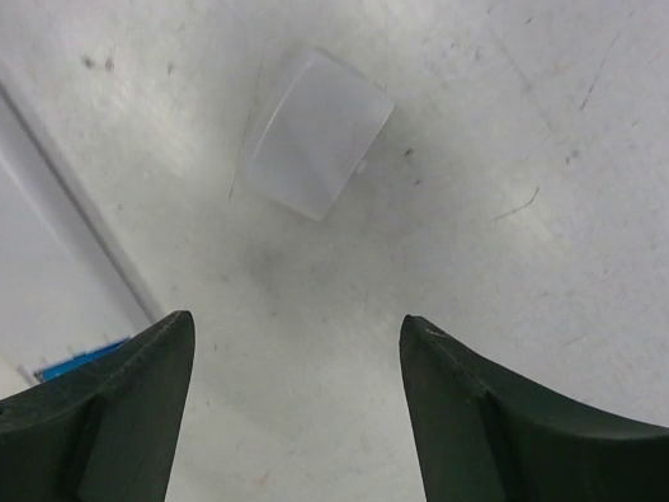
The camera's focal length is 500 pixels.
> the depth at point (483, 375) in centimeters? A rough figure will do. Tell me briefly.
10 cm from the camera.
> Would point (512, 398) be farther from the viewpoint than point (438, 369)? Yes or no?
no
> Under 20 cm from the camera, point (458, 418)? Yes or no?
yes
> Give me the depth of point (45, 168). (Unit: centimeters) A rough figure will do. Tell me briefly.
Point (45, 168) sits about 16 cm away.
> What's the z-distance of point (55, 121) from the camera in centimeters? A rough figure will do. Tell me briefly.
16 cm from the camera.
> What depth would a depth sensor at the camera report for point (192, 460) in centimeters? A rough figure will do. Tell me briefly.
It's about 23 cm away.
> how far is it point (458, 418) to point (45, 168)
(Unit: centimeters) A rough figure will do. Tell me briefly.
About 15 cm.
